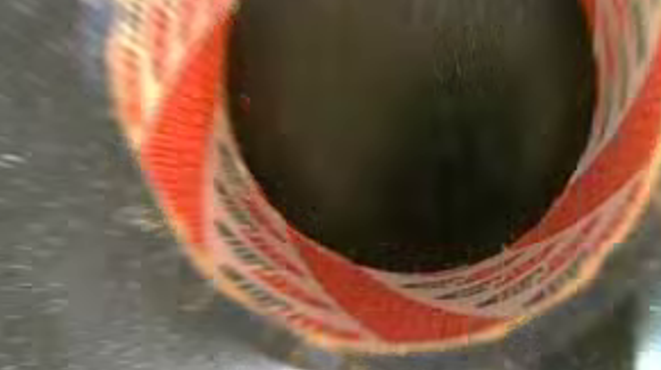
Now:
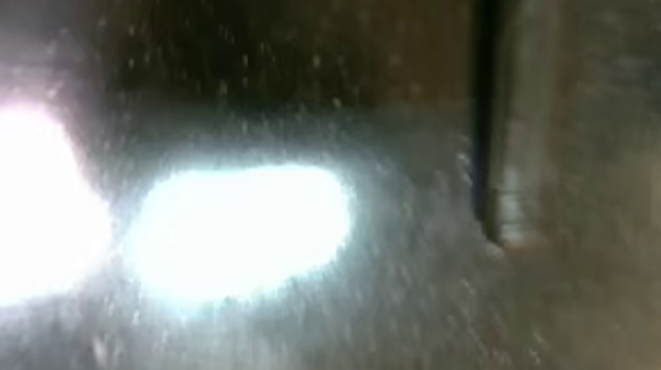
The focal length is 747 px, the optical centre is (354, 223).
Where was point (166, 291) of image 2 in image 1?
out of view
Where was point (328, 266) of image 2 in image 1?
out of view
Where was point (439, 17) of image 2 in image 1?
out of view
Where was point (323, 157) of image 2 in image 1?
out of view
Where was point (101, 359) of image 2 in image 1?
out of view
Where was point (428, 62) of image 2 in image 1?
out of view
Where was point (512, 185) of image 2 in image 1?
out of view
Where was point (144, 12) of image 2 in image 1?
out of view
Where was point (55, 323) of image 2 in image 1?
out of view
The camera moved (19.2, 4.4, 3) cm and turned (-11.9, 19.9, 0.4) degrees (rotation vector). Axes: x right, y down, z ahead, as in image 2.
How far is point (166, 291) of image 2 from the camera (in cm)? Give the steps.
In image 1: out of view, so can't triangulate
Estimated depth ≈ 18.4 cm
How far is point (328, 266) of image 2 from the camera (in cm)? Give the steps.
In image 1: out of view, so can't triangulate
Estimated depth ≈ 19.1 cm
